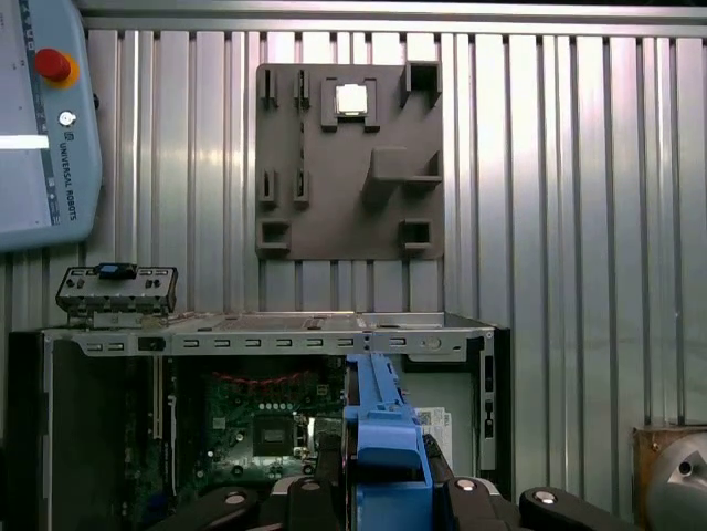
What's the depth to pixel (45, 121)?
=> 0.442 m
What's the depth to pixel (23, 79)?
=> 0.443 m
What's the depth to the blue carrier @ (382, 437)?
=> 0.123 m
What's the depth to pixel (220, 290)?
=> 0.478 m
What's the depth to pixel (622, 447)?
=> 0.492 m
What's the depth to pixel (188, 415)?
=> 0.417 m
